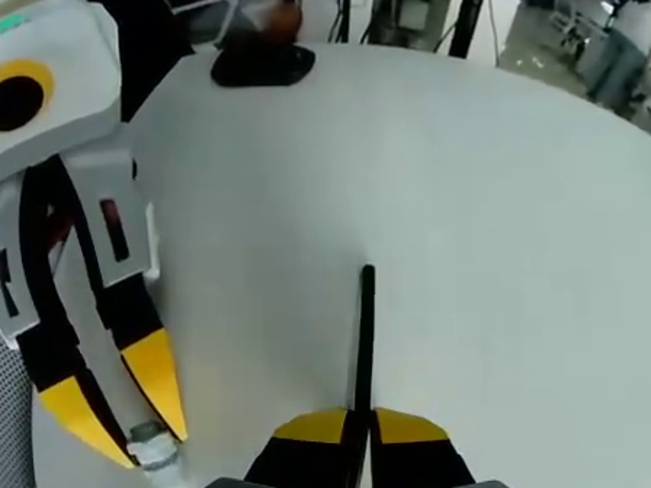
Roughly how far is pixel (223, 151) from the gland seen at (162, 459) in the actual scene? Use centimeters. 19.0 centimeters or so.
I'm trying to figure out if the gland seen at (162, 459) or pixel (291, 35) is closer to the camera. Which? The gland seen at (162, 459) sits closer.
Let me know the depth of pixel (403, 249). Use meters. Around 0.163 meters.
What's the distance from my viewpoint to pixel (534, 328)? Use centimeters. 13.6 centimeters.
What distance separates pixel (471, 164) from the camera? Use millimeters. Looks like 201 millimeters.
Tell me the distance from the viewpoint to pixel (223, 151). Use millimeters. Its depth is about 204 millimeters.
